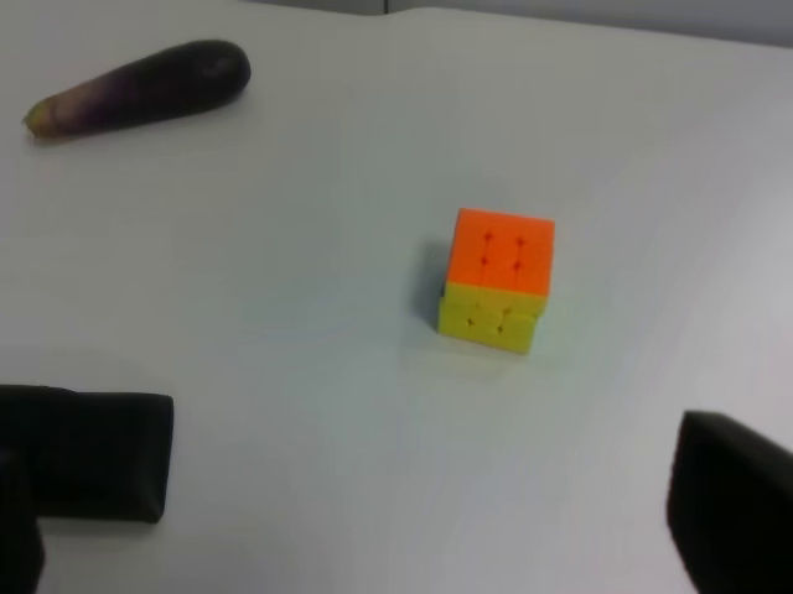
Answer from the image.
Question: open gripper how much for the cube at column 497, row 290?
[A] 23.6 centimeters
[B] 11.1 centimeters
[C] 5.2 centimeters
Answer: C

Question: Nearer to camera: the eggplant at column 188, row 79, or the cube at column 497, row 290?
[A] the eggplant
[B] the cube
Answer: B

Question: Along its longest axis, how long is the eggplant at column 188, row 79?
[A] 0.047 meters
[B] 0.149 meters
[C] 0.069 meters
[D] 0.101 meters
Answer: B

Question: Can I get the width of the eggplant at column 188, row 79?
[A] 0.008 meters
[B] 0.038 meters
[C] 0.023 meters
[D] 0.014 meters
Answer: B

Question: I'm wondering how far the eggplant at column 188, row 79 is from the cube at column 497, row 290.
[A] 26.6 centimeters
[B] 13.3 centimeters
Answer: A

